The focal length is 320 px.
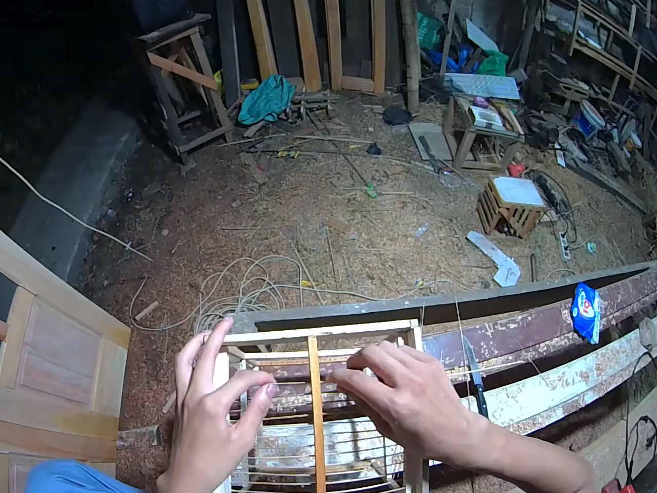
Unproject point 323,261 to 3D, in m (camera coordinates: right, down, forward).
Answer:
(-0.021, 0.068, 1.441)

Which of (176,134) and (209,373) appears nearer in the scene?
(209,373)

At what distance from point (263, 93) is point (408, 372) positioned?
6.879 feet

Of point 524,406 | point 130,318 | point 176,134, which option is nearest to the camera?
point 524,406

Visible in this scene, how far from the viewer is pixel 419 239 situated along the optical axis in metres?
1.52

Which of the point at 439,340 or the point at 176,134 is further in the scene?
the point at 176,134

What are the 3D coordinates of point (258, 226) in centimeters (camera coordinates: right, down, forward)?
(-34.6, -10.2, 155.1)

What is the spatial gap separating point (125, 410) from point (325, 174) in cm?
155.8

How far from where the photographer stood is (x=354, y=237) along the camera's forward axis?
1.51 m

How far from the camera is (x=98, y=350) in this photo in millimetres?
955

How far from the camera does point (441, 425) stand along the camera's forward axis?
8.91 inches

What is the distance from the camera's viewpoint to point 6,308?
21.49 inches

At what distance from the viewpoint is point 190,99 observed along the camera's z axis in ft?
6.83

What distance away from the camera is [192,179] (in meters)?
1.81

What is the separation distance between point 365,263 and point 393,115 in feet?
4.04

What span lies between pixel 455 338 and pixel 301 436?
0.41 metres

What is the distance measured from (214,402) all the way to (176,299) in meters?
1.25

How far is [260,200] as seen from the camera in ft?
5.38

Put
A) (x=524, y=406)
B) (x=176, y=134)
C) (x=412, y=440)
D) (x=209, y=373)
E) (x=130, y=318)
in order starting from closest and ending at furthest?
(x=412, y=440)
(x=209, y=373)
(x=524, y=406)
(x=130, y=318)
(x=176, y=134)

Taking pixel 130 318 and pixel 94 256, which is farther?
pixel 94 256

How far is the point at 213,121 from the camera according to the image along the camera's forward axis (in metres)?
2.02

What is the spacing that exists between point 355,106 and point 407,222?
1083 millimetres

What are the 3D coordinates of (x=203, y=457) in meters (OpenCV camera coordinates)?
(-0.096, 0.175, 0.204)
